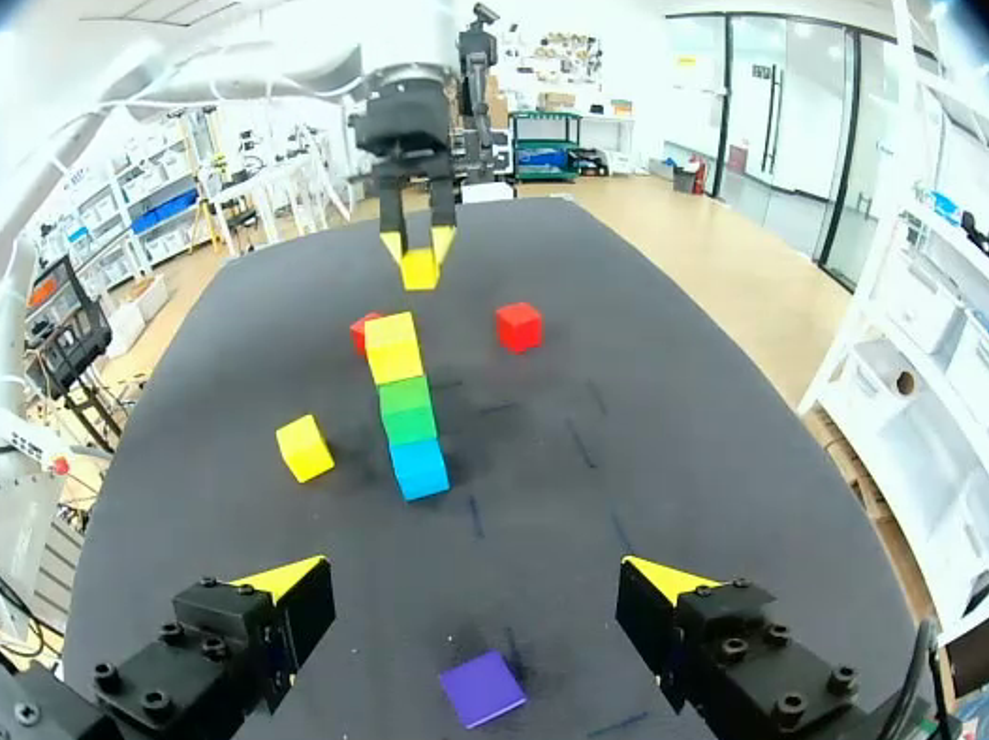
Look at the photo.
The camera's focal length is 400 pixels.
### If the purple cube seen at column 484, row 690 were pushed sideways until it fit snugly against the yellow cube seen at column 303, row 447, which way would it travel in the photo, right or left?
left

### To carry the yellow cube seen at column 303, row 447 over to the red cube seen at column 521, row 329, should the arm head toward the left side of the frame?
no

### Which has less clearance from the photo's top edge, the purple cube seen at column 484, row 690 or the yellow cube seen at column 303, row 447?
the yellow cube

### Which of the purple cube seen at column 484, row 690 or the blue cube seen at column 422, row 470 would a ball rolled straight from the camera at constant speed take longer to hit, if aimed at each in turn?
the blue cube

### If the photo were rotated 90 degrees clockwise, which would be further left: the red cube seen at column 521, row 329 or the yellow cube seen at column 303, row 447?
the yellow cube

